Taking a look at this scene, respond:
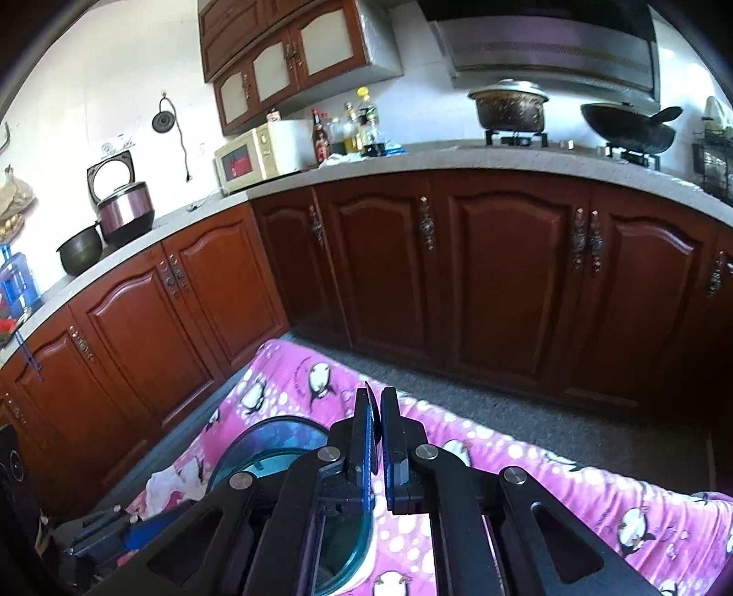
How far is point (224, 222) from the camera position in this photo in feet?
3.17

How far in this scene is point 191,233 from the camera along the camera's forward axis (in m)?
0.86

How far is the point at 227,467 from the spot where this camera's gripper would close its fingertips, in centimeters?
12.6

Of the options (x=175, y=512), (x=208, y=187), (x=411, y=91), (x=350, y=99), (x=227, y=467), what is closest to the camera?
(x=175, y=512)

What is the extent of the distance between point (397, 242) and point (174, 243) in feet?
2.59

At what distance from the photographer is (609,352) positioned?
569 mm

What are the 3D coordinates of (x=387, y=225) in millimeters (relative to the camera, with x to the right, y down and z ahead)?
(53, -289, 778)

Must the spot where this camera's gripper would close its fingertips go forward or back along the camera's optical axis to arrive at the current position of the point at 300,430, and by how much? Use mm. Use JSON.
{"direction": "forward", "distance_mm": 44}

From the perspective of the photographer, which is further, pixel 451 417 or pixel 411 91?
pixel 411 91

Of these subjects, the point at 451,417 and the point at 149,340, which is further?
the point at 149,340

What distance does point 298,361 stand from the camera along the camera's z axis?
1.205 ft

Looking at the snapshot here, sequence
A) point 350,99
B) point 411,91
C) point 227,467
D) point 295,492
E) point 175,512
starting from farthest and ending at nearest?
1. point 350,99
2. point 411,91
3. point 227,467
4. point 175,512
5. point 295,492

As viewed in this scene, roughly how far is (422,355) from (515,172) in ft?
2.25

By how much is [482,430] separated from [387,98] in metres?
1.37

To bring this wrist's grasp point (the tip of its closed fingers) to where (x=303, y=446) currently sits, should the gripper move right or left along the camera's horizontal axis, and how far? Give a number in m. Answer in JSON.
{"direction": "left", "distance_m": 0.045}

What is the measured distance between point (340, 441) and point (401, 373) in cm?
103.6

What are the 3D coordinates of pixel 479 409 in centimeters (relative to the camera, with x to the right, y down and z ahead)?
(38.6, 29.0, 90.8)

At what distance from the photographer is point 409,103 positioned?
3.141 ft

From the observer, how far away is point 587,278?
0.53m

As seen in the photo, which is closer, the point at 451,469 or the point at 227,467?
the point at 451,469

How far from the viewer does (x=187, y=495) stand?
9.26 inches

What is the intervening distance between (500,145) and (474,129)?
316 millimetres

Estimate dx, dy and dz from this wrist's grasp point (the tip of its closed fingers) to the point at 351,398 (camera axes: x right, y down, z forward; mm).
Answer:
(-21, 43, 176)

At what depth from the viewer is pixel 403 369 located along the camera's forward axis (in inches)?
44.09

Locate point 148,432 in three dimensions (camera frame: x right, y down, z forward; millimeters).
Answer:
(-894, 428, 825)

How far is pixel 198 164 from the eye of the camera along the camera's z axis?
1184 mm

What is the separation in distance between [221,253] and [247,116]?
2.734 ft
